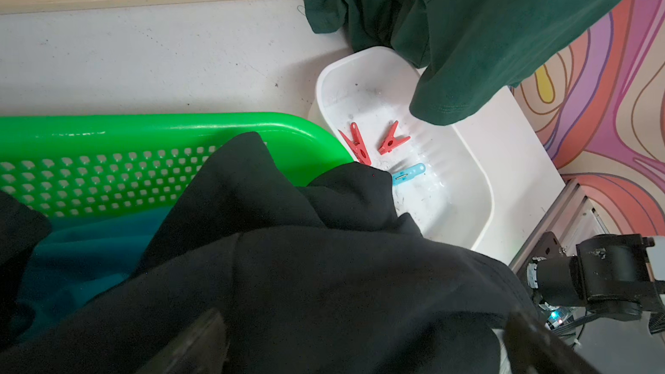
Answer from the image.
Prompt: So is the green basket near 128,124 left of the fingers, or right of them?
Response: left

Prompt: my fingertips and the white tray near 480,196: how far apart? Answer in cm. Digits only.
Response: 32.0

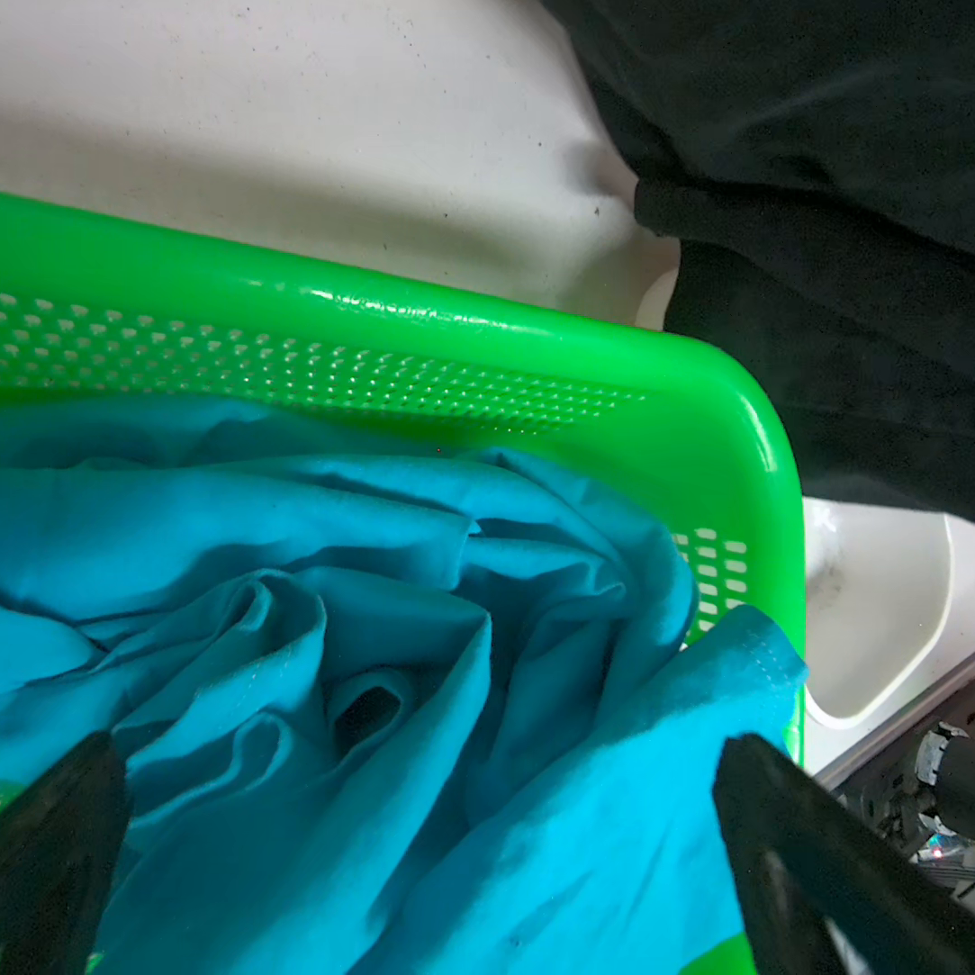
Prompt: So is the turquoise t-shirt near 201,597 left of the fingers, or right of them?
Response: left

